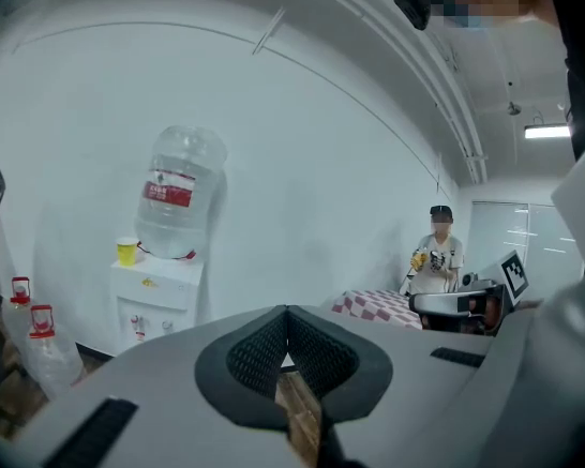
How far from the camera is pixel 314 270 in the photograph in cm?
97.9

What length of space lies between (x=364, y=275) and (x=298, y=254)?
0.64 m

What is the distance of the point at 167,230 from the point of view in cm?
43.6

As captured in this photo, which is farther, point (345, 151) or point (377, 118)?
point (377, 118)

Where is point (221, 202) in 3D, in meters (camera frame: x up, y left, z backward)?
(0.146, 0.334, -0.707)

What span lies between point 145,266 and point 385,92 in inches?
84.26

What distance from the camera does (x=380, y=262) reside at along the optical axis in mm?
1269

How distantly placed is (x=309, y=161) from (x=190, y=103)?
69.7 centimetres

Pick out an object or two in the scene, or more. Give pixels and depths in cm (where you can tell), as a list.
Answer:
- dispenser (155, 300): 38.8 cm
- person (437, 266)

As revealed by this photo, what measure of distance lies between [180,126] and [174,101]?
371 millimetres

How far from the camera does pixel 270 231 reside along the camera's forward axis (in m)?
0.83

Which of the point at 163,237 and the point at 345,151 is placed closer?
the point at 163,237

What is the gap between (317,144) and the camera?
34.49 inches

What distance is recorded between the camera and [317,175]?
2.957 ft

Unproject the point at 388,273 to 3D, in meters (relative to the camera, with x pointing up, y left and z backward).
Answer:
(-0.365, -0.876, -1.351)

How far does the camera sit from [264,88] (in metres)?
0.69

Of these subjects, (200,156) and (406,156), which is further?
(406,156)

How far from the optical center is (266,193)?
2.596 feet
